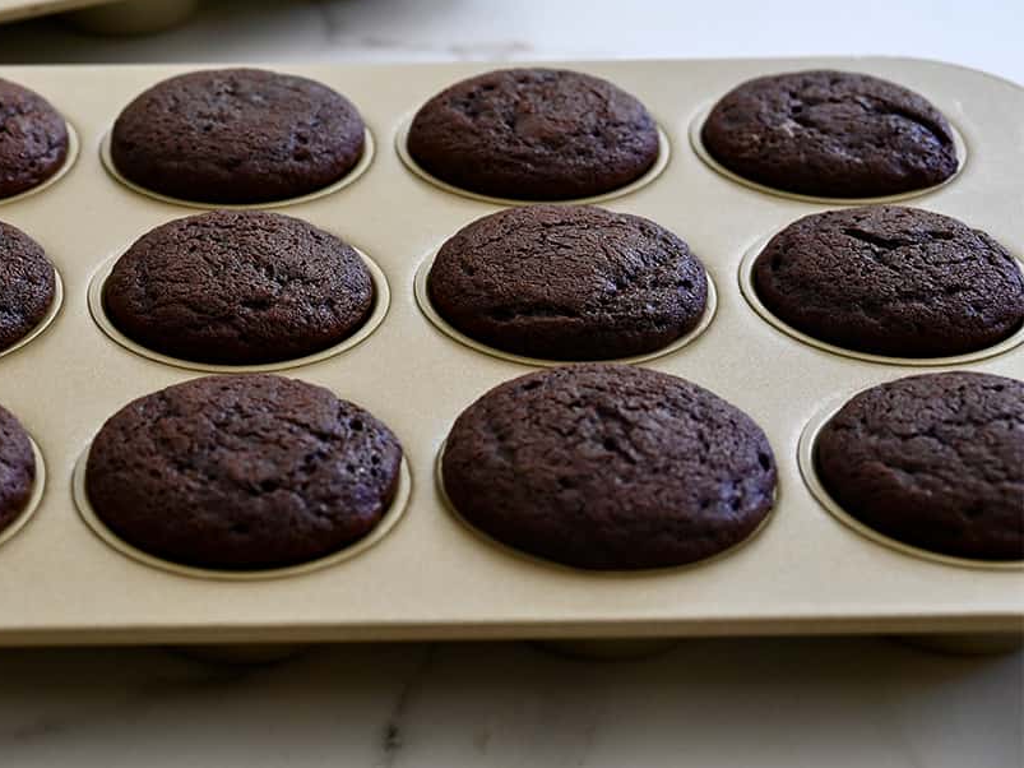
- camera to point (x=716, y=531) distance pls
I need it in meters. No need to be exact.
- Around 0.52 m.
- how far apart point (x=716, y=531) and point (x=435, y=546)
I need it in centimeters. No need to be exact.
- I get 6 cm.
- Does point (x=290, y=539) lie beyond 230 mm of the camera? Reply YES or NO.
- YES.
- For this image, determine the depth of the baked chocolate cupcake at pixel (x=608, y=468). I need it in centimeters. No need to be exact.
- It's roughly 53 cm from the lens.
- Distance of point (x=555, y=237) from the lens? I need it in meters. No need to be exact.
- Somewhere near 0.61 m.
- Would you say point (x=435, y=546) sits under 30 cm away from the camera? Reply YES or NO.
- NO.
